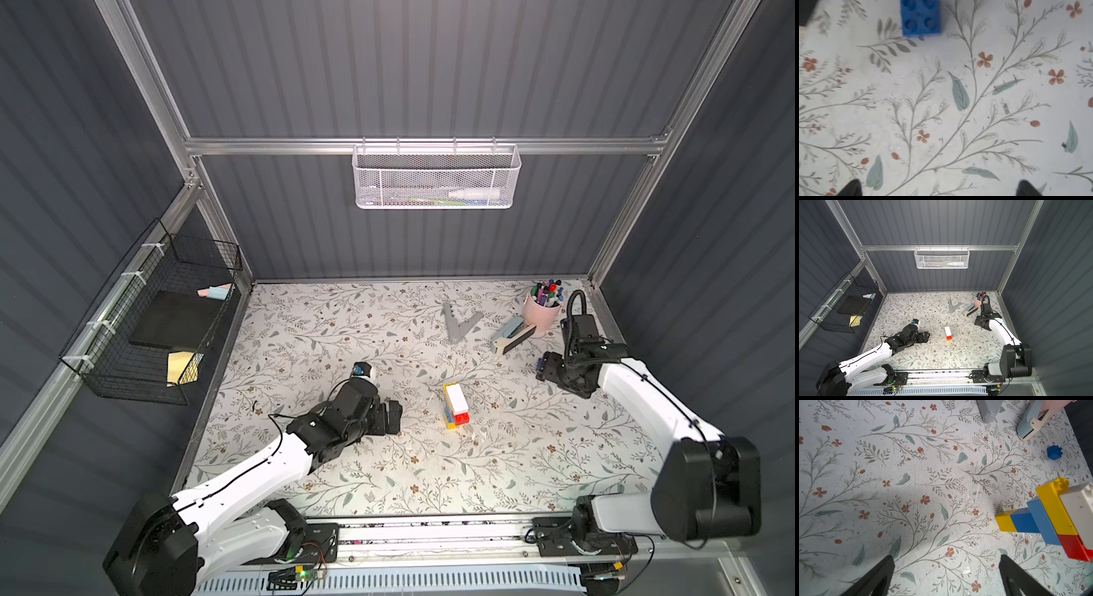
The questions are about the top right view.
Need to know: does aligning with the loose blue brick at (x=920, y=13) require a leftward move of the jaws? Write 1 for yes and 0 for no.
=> 1
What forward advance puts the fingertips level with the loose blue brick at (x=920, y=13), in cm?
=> 10.6
